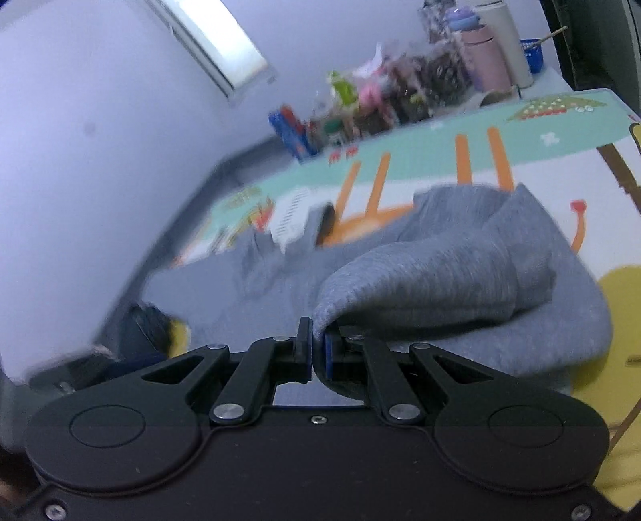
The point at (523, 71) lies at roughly 41.9 cm from the camera.
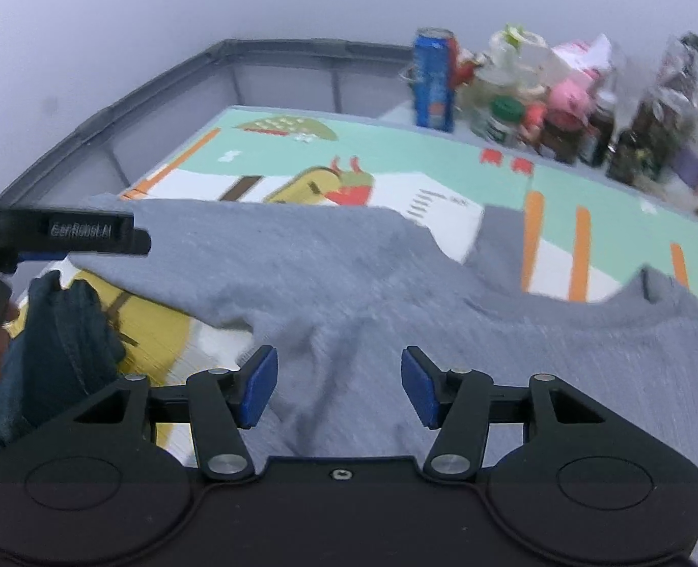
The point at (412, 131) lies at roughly 55.2 cm from the camera.
